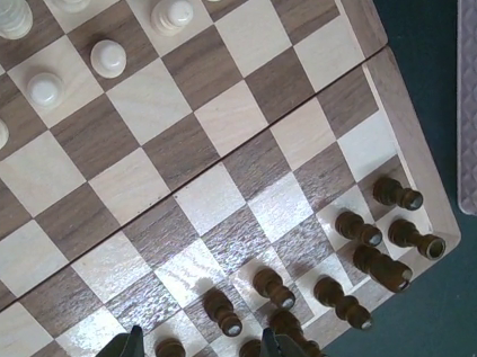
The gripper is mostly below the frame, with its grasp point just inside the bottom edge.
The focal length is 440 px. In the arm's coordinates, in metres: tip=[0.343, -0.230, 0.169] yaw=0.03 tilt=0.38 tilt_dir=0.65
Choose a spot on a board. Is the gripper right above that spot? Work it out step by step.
Board: pixel (195, 169)
Going straight down, the gripper lands at: (124, 211)
Gap right in the picture ≈ 0.037 m
Gap up in the picture ≈ 0.019 m
Picture right, in the arm's axes = (cos(yaw), sin(yaw)) = (cos(0.03), sin(0.03)) = (1.000, 0.030)
Picture up, in the arm's axes = (-sin(yaw), cos(yaw)) = (-0.030, 1.000)
Move = gap right · picture right + gap up · picture up = 0.037 · (1.000, 0.030) + 0.019 · (-0.030, 1.000) = (0.036, 0.020) m
New position = tip + move = (0.343, -0.230) + (0.036, 0.020) = (0.379, -0.210) m
Length of the move = √(0.036² + 0.020²) = 0.041 m
Lined up (within 0.02 m)? 0.041 ≥ 0.02, so no
